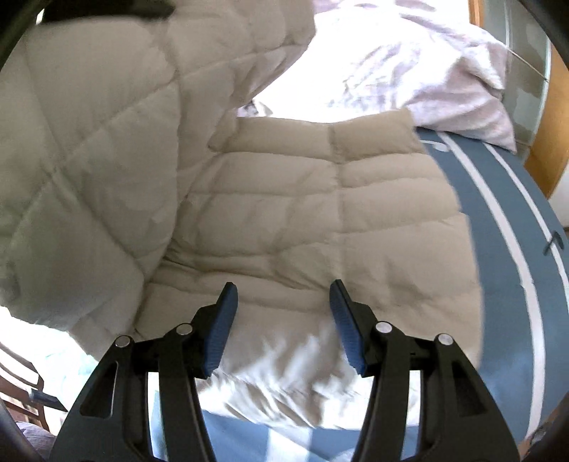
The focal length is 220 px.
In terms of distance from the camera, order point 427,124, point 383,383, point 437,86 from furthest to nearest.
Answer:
point 427,124 > point 437,86 > point 383,383

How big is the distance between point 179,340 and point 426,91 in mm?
447

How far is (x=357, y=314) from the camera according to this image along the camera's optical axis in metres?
0.083

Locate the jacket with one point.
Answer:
(320, 220)

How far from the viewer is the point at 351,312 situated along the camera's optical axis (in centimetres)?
8.4

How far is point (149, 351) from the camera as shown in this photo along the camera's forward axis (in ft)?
0.203

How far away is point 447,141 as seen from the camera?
29.0 centimetres

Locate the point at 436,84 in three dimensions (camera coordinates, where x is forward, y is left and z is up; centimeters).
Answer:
(24.3, -26.1, 25.1)

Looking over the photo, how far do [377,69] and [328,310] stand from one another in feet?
1.243

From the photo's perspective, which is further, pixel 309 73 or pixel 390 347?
pixel 309 73

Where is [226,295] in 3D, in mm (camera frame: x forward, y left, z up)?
(99, 27, -30)

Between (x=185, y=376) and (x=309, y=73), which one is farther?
(x=309, y=73)

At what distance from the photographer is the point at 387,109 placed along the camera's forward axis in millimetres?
319

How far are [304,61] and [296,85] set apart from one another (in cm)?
5.2

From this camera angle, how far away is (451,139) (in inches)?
11.62

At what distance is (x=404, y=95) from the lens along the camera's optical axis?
28.6 cm

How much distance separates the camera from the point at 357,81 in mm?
298
